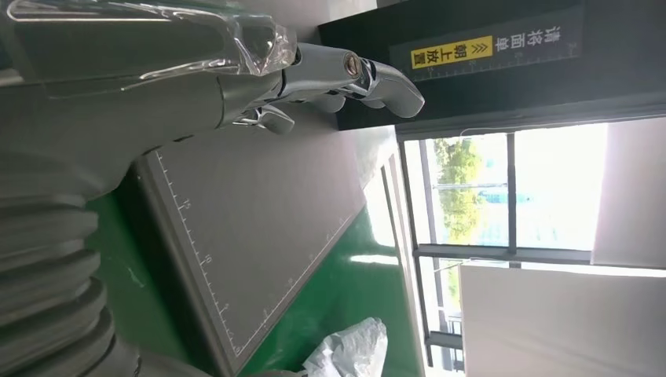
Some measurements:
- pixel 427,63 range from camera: 0.40 meters
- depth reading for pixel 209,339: 0.24 meters
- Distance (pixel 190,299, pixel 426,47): 0.36 meters
